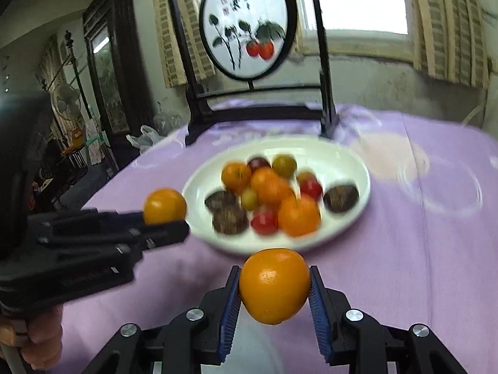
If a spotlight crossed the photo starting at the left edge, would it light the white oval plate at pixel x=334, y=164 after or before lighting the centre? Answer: After
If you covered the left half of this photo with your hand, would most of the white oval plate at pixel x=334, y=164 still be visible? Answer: Yes
